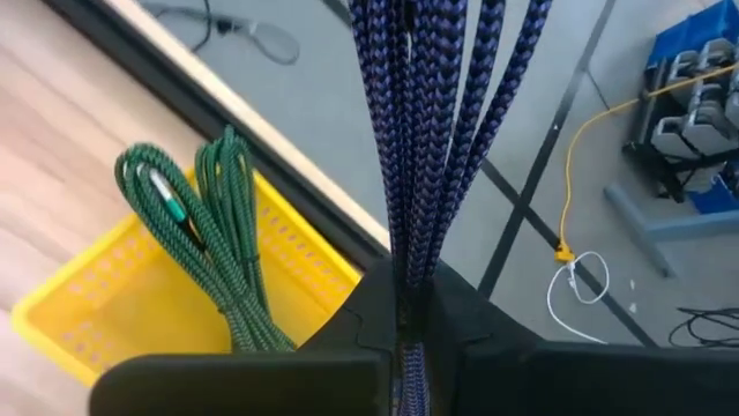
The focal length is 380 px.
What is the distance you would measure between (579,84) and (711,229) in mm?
990

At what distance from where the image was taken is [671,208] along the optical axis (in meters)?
2.32

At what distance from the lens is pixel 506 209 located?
63.72 inches

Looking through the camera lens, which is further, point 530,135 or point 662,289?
point 662,289

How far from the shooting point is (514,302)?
60.52 inches

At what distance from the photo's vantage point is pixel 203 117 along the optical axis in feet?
0.76

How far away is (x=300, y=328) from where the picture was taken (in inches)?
9.53

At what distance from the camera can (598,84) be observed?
221.1cm

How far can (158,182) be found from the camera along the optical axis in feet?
0.52

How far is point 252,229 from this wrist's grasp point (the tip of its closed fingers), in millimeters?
109

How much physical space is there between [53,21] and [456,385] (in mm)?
282

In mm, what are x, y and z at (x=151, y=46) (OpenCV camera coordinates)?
(-129, -98, 223)

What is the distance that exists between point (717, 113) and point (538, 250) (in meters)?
1.21

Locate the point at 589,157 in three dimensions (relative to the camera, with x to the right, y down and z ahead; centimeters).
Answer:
(120.2, -28.4, 200.4)

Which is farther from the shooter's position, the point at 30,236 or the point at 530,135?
the point at 530,135

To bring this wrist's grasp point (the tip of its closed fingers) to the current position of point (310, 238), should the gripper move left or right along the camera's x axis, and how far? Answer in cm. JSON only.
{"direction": "left", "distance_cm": 4.2}

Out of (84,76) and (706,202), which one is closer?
(84,76)

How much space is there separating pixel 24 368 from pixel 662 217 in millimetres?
2847

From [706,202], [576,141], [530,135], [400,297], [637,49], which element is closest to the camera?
[400,297]

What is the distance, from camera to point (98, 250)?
0.513 feet

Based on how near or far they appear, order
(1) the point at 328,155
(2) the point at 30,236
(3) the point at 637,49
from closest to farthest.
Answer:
(2) the point at 30,236 → (1) the point at 328,155 → (3) the point at 637,49

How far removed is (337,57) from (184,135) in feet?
4.04

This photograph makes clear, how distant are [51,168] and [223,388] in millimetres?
229

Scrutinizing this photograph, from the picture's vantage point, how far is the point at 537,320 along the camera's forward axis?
158.3 centimetres

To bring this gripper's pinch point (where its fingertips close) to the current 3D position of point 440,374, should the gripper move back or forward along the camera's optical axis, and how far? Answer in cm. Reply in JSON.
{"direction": "back", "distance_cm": 3.6}

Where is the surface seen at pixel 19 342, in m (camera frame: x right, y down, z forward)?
(-0.168, 0.064, 0.180)

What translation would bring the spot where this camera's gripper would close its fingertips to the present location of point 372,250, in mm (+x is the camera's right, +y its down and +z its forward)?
(-6, 10, 157)
